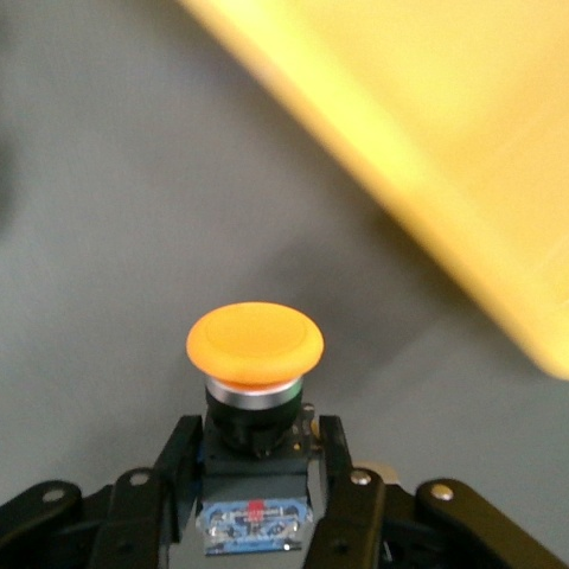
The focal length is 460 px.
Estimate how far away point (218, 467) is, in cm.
12.4
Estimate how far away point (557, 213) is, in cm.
20.2
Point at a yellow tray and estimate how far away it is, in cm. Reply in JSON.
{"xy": [494, 121], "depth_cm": 18.5}
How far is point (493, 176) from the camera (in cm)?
19.2
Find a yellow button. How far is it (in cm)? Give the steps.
Pixel: (249, 344)
Edge pixels: (186, 345), (323, 345)
Span in pixels = 323 − 186 = 137 px
Physical span ≈ 3.7 cm
Distance = focal length × physical span / span in pixels = 460 × 3.7 / 137 = 12.4 cm
